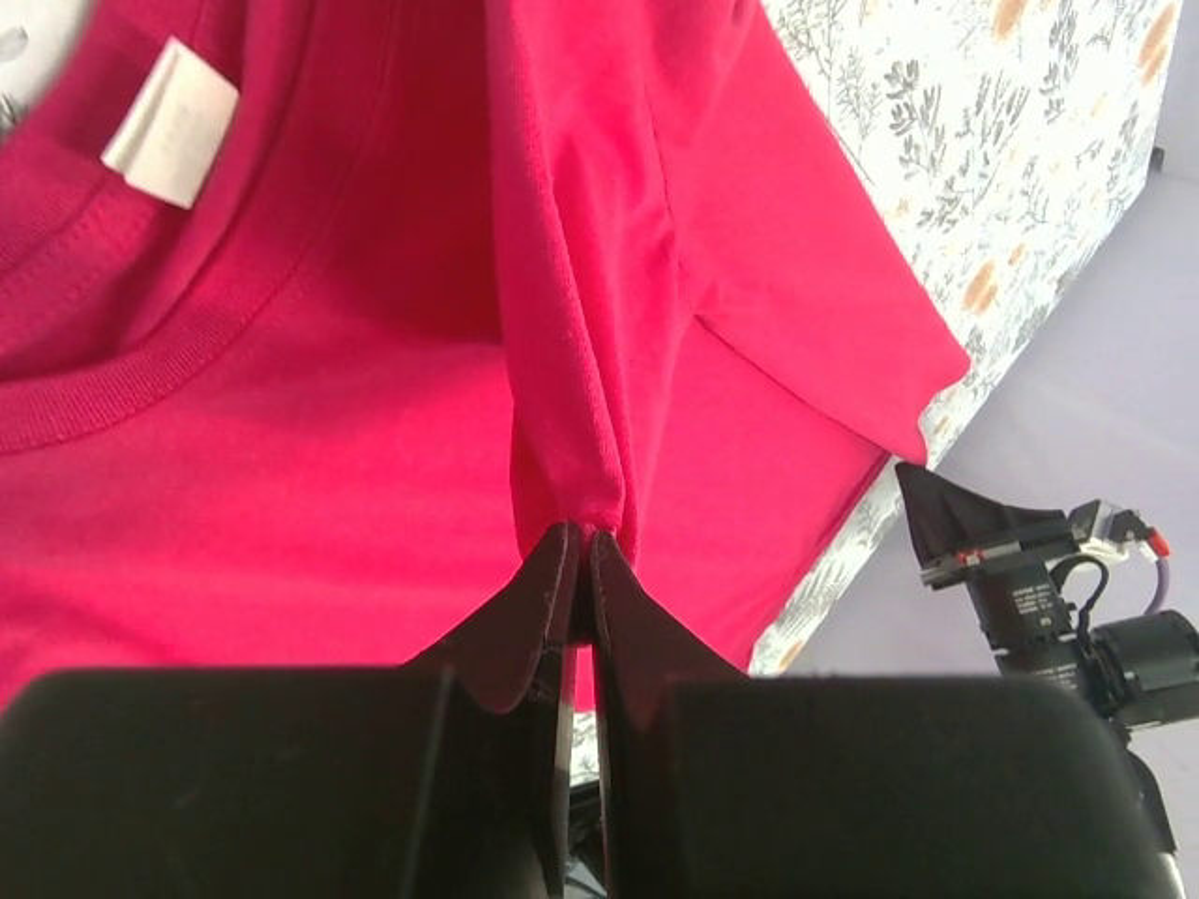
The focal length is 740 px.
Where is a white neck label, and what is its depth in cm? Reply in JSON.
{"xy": [163, 145], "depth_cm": 13.4}
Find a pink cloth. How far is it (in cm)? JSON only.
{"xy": [398, 304], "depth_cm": 20.0}
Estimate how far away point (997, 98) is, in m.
0.396
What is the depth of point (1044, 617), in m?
0.520
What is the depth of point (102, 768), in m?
0.030
